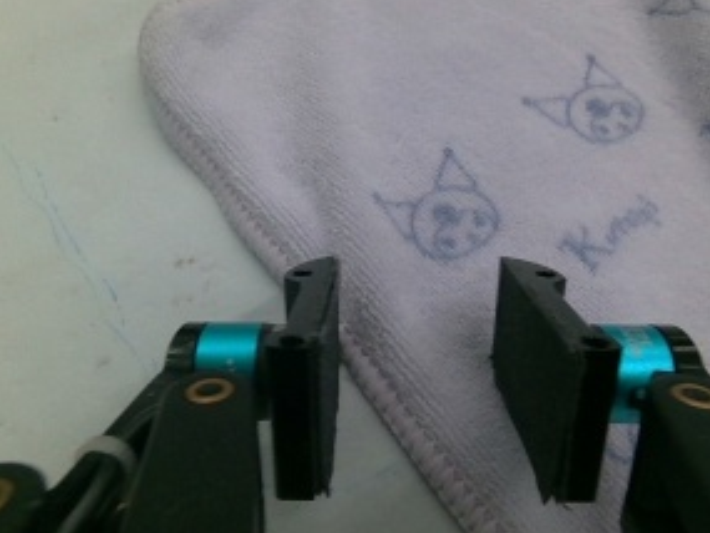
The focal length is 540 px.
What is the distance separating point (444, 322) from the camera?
11.3cm

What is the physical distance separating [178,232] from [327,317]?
0.060 metres

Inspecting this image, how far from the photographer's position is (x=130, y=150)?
0.442 feet

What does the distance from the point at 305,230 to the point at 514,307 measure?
54 mm

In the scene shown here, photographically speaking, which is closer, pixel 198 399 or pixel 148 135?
pixel 198 399

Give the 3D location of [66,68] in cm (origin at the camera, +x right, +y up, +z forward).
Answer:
(-7.8, 5.3, 14.8)

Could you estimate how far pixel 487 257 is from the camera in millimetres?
120

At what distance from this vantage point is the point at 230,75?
0.146 metres

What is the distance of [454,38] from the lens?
6.00 inches

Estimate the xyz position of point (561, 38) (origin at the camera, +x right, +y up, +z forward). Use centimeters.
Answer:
(5.8, 6.4, 15.2)

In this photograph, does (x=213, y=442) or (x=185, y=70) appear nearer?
(x=213, y=442)

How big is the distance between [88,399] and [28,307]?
26mm

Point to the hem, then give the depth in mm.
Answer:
[422, 434], 103 mm

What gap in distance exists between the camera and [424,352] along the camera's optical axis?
110 mm

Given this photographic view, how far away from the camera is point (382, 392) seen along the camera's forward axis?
0.106 m

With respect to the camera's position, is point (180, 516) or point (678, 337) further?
point (678, 337)

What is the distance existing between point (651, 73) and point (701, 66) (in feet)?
0.048

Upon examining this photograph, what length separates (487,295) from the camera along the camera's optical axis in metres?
0.114
